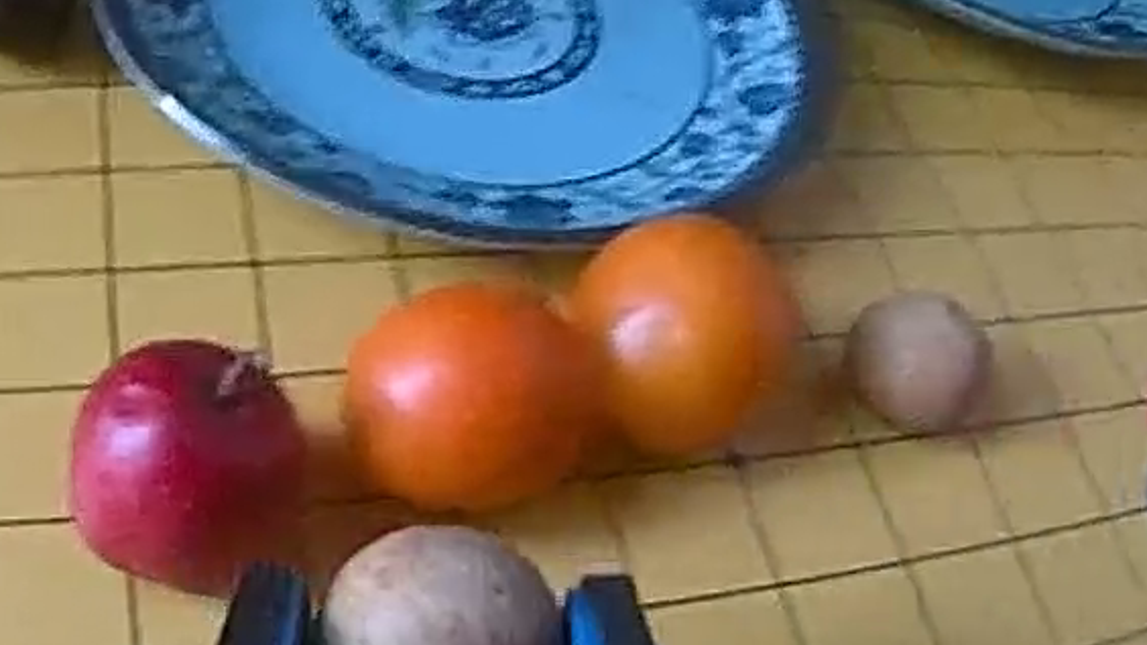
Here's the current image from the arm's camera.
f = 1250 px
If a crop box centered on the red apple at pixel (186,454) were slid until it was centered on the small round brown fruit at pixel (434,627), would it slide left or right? Right
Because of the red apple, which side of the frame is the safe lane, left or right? Right
